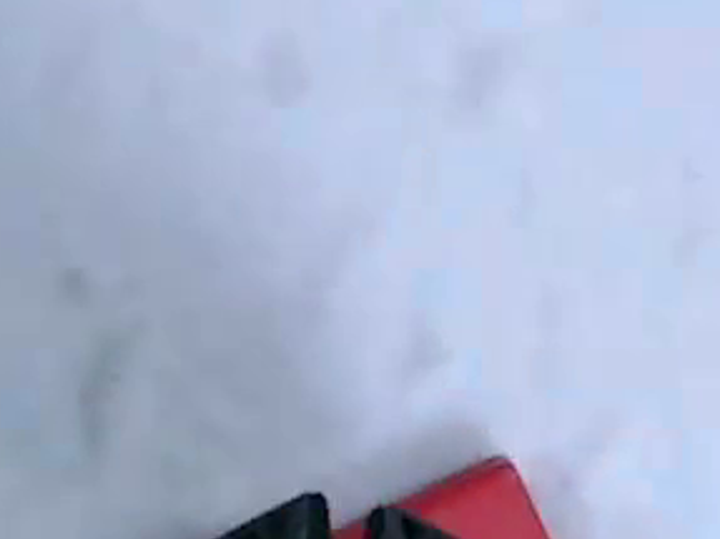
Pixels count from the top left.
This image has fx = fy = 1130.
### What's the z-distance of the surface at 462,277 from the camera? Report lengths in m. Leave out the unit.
0.149

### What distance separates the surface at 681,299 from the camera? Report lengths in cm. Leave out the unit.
15.0

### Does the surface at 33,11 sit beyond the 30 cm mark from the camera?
No.

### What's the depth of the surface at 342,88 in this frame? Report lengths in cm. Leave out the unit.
14.8

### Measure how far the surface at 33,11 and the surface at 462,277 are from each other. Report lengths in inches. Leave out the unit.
2.5

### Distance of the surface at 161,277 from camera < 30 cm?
Yes.

